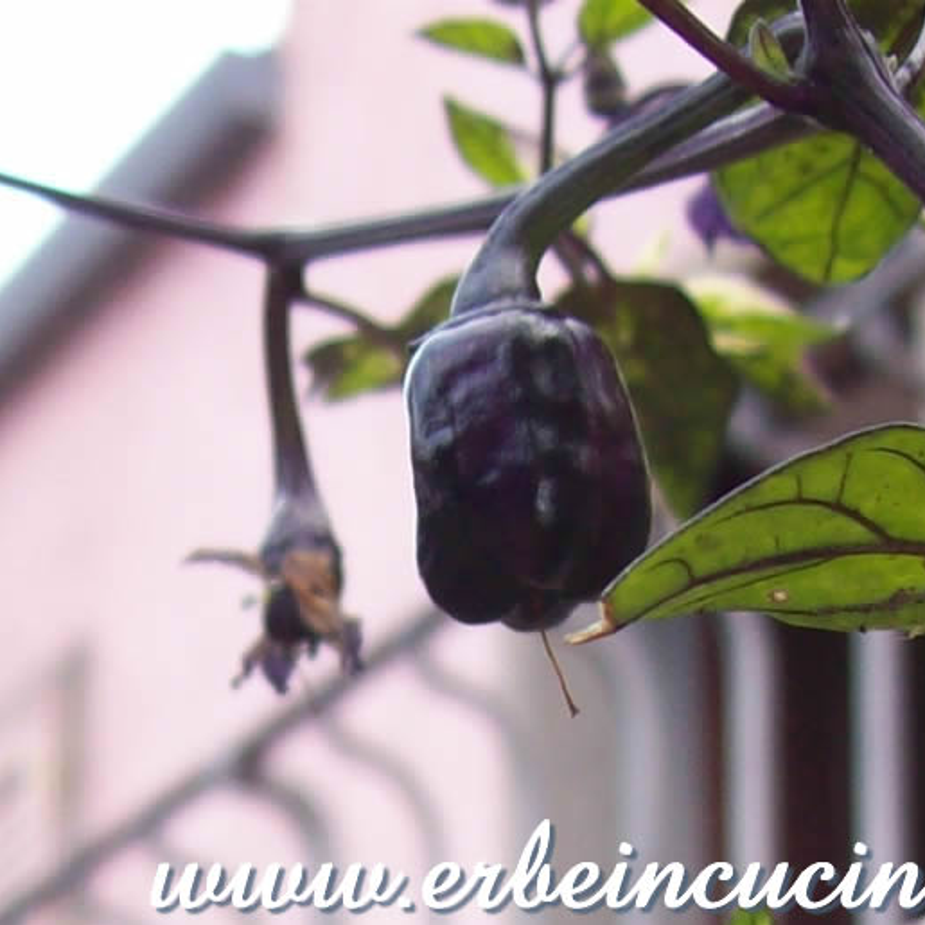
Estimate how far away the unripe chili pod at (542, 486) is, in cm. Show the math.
Opposite edges: (528, 302), (528, 632)
Physical span: about 2.1 cm
Apparent span = 632 - 302 = 330 px
Focal length: about 4870 px
Depth = focal length * physical span / apparent span = 4870 * 2.1 / 330 = 31.0 cm
